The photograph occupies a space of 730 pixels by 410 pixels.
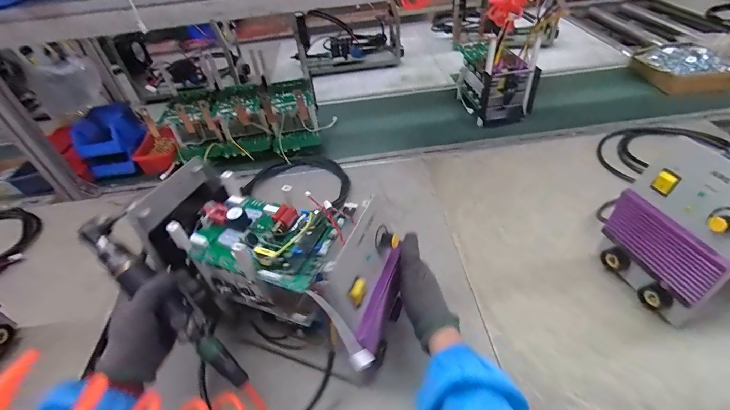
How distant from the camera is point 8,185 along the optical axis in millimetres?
886

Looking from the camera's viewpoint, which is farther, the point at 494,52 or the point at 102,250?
the point at 494,52

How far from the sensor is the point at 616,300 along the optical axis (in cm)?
54.9

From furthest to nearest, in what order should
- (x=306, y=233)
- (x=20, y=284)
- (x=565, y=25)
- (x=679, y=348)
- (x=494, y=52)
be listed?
(x=565, y=25), (x=494, y=52), (x=20, y=284), (x=679, y=348), (x=306, y=233)

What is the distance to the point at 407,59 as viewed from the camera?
1259mm

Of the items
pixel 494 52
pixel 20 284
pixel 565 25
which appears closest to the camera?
pixel 20 284

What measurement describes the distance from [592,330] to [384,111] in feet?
2.378

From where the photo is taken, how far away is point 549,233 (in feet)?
2.128

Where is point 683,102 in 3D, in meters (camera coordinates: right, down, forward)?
(0.787, -0.253, 0.881)

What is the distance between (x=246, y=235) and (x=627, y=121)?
92.5cm

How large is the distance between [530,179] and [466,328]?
0.373 m

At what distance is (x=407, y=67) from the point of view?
1.243 metres

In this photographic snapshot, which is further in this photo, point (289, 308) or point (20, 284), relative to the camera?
point (20, 284)

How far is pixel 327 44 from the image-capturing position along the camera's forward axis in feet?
4.258

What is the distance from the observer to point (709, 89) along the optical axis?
0.903m

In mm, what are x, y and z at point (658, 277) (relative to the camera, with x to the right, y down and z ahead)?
(397, 98, 483)

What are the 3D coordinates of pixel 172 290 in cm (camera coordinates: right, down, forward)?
(-23.5, 10.5, 43.6)

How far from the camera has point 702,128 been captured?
2.667 feet

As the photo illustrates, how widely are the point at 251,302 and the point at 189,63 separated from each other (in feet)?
3.683

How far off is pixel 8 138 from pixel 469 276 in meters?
1.433

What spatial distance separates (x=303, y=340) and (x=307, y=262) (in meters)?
0.169

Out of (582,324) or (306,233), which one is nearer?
(306,233)

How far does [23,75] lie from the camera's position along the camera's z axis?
3.551 feet
